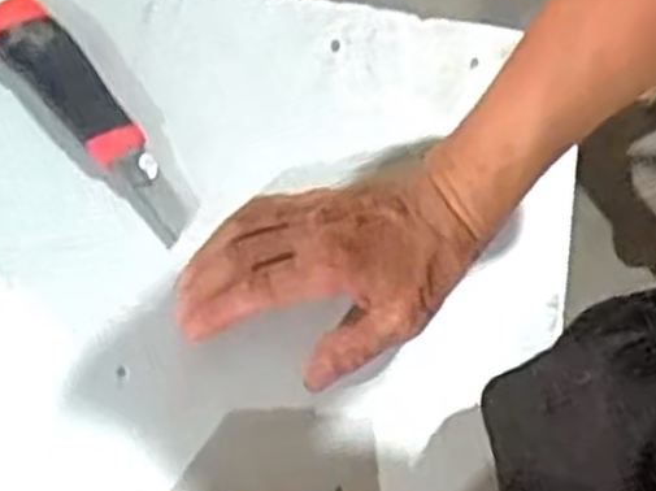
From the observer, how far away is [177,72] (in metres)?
0.620

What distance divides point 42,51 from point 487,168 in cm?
27.9

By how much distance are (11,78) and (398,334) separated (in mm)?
283

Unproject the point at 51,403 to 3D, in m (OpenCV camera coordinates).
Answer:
(-0.148, 0.084, 0.532)

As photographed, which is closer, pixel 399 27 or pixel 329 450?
pixel 329 450

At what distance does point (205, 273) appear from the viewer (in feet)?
1.792

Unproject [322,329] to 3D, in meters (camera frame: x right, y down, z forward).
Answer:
(-0.003, 0.045, 0.541)

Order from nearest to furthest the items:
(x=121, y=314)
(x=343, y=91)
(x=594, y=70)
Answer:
(x=594, y=70), (x=121, y=314), (x=343, y=91)

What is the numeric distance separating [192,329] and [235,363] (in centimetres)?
3.3

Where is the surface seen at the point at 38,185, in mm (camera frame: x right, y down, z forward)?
(-168, -35, 584)

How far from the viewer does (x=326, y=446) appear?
0.533 metres

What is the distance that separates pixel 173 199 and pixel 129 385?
0.370 feet

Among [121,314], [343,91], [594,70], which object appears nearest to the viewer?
[594,70]

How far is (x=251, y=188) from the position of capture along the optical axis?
1.966ft

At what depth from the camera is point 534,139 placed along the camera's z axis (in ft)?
1.691

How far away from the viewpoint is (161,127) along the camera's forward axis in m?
0.599

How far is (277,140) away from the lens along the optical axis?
0.611 m

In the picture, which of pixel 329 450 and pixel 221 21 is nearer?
pixel 329 450

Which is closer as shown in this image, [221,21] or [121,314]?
[121,314]

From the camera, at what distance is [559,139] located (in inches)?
20.40

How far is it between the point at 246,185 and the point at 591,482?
10.73 inches

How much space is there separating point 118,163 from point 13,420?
0.158m

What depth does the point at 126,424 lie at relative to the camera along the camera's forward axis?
1.762 ft
